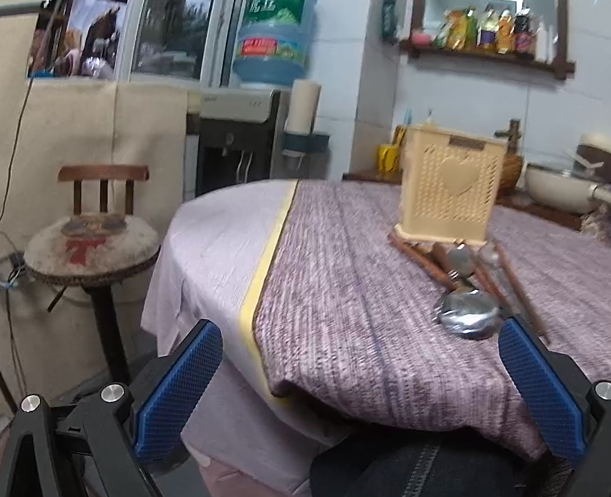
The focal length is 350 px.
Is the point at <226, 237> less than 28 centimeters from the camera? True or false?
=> False
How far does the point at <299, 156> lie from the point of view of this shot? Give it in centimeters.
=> 106.5 centimeters
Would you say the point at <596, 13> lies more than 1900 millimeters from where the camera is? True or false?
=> False
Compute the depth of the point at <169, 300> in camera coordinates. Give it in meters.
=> 0.354 meters
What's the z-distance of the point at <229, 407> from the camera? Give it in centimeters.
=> 31.2 centimeters
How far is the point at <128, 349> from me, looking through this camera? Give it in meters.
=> 0.915 meters
